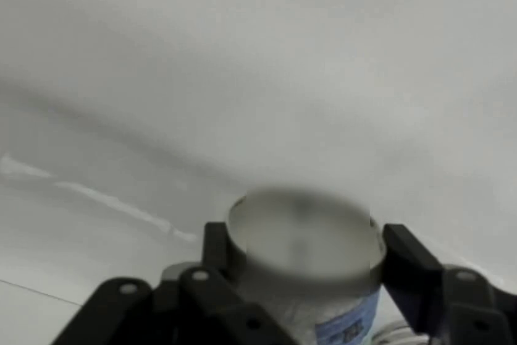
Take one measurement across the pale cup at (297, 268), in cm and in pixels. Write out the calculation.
Real span: about 4.9 cm
Endpoints: (239, 259), (380, 281)
Span in the image = sqrt((380 - 239)^2 + (281 - 259)^2) = 143 px
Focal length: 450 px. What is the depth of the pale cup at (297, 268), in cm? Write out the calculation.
Distance from the camera = focal length * real span / span in the image = 450 * 4.9 / 143 = 15.4 cm
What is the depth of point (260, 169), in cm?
28.6
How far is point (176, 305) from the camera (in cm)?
11.8
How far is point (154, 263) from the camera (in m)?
0.34
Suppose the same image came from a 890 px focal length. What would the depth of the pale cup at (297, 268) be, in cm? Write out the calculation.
Distance from the camera = focal length * real span / span in the image = 890 * 4.9 / 143 = 30.5 cm
